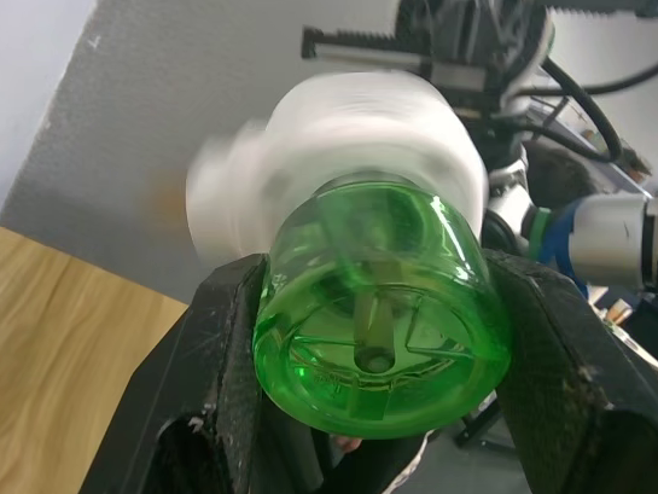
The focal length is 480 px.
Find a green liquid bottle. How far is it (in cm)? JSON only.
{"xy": [383, 336], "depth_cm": 7.9}
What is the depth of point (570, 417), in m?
0.061
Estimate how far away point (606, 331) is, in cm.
6.5
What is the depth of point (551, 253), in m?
0.290
